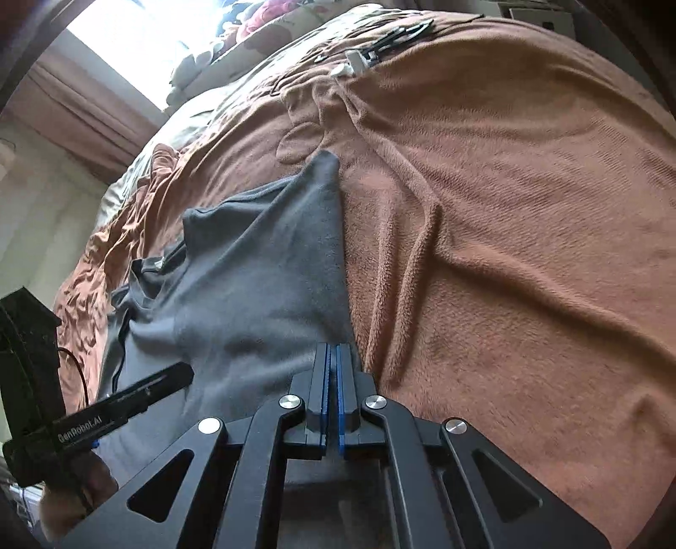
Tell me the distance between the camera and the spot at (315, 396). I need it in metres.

I'd estimate 0.084 m.

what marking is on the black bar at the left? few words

white GenRobot.AI lettering

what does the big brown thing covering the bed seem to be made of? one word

fabric

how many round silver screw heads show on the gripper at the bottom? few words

four of them

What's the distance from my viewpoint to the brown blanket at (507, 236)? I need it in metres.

The brown blanket at (507, 236) sits about 0.097 m away.

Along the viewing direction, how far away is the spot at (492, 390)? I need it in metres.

Roughly 0.077 m from the viewpoint.

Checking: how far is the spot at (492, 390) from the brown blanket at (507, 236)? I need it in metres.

Around 0.063 m, point to point.

